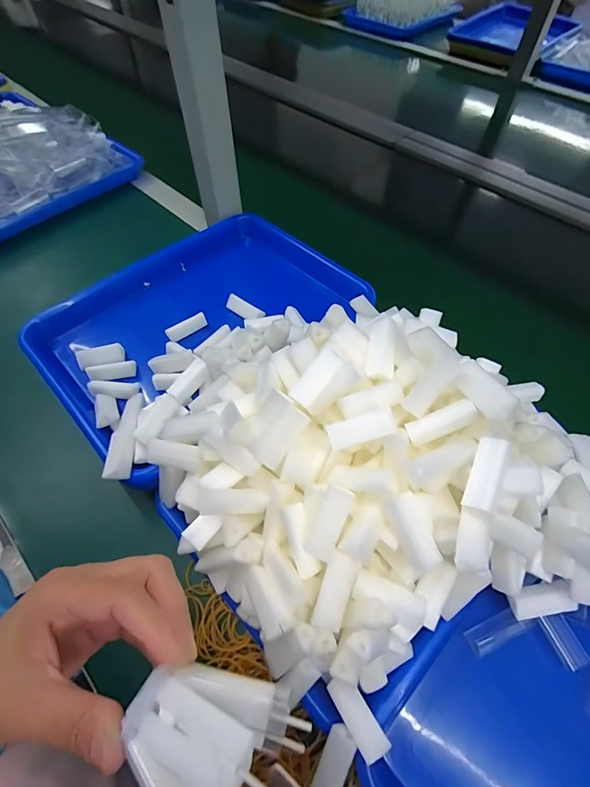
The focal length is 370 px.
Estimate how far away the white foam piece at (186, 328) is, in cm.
42.0
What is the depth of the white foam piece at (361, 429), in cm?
25.4
